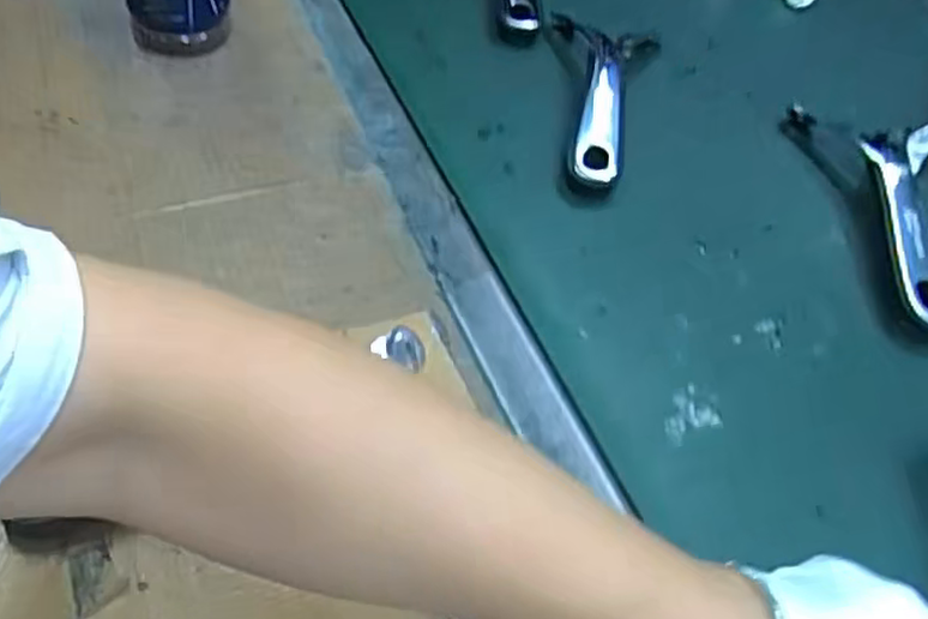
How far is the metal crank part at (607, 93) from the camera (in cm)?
54.7
